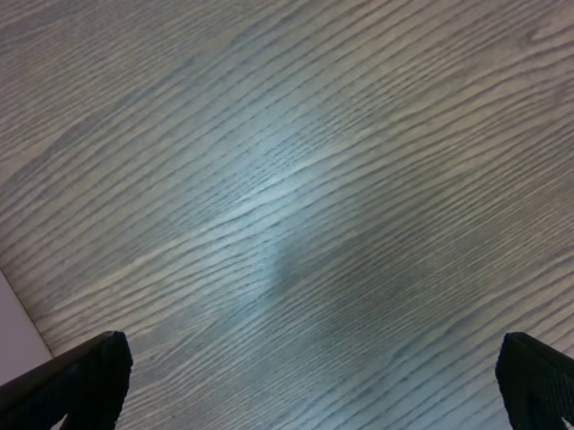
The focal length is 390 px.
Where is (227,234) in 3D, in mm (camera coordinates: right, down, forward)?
(-46, 16, 311)

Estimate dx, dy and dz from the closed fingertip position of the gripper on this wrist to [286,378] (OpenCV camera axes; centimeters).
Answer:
(-0.5, 9.5, 21.2)

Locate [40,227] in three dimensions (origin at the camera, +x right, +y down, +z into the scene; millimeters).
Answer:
(-197, 10, 319)

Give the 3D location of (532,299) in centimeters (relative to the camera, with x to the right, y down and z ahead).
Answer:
(19.6, 6.7, 29.7)

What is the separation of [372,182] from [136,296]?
0.682 feet

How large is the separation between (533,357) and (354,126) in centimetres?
25.0

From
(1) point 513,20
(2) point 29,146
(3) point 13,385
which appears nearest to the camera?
(3) point 13,385

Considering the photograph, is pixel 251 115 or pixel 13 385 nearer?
pixel 13 385

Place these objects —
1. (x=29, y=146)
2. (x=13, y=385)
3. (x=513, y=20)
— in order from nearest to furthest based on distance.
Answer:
(x=13, y=385), (x=513, y=20), (x=29, y=146)

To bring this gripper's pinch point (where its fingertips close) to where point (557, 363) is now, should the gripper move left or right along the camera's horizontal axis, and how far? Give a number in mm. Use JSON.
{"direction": "right", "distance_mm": 47}

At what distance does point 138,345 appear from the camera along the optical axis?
1.030 feet

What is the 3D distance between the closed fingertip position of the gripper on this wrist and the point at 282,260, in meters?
0.213

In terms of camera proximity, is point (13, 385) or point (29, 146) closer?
point (13, 385)

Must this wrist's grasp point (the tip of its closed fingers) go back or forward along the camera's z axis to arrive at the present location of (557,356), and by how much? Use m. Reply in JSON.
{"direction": "back", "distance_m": 0.021}

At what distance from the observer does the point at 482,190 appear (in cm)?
29.9

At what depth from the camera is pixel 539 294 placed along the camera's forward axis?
0.972 feet

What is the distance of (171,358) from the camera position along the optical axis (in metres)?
0.312

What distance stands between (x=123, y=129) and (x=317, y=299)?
0.205 m

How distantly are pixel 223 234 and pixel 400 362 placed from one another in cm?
17.3

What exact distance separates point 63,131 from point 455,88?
315 mm

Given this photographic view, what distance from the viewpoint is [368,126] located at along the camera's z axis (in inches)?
12.01

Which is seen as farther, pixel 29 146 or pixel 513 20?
pixel 29 146

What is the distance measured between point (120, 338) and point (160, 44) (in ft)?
0.925

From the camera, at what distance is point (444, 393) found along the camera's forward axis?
0.984 ft

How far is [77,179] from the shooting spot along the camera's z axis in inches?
12.52

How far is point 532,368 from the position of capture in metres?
0.078

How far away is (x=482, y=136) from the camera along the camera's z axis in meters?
0.300
